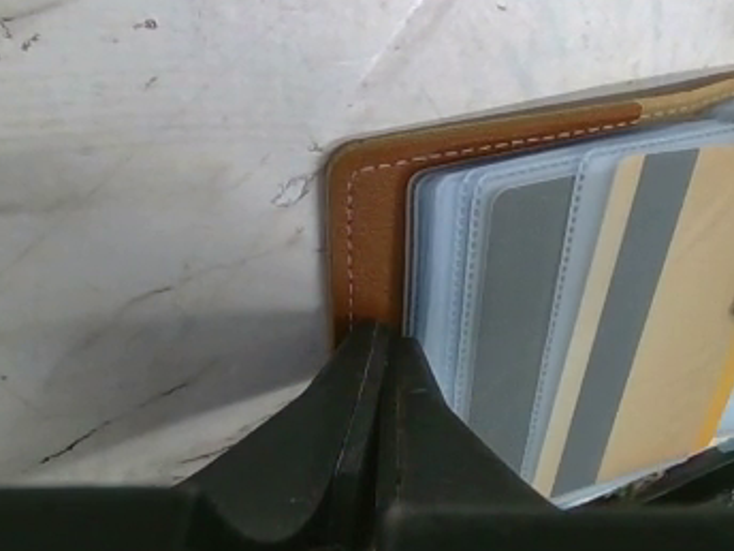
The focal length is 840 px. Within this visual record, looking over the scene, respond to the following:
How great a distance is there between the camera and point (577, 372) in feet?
0.550

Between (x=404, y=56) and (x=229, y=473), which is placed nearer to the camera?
(x=229, y=473)

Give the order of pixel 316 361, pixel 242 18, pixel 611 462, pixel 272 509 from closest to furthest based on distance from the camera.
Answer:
pixel 272 509, pixel 242 18, pixel 316 361, pixel 611 462

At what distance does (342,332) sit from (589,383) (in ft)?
0.186

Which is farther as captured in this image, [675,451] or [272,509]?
[675,451]

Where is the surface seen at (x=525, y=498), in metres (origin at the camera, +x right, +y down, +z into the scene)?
(0.015, 0.021, 0.078)

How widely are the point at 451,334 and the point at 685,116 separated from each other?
0.059 meters

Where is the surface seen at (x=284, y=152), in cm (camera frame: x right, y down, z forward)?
(-1.2, -1.8, 12.6)

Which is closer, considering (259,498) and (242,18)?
(259,498)

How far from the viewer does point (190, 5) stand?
0.356 feet

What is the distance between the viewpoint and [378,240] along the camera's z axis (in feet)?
0.453

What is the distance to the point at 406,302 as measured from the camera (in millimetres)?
146

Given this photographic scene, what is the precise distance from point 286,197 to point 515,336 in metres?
0.052

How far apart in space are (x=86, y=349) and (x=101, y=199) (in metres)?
0.026

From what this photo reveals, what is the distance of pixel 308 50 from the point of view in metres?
0.119

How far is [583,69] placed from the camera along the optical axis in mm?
141

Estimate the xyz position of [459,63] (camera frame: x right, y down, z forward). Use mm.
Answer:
(15, -33, 130)

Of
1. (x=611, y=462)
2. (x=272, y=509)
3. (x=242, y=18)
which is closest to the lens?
(x=272, y=509)

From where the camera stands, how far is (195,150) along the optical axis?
120mm

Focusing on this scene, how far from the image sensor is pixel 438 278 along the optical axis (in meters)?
0.140

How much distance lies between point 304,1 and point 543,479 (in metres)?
0.118

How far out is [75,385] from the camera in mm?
133

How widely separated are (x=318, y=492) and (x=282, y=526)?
1.2cm
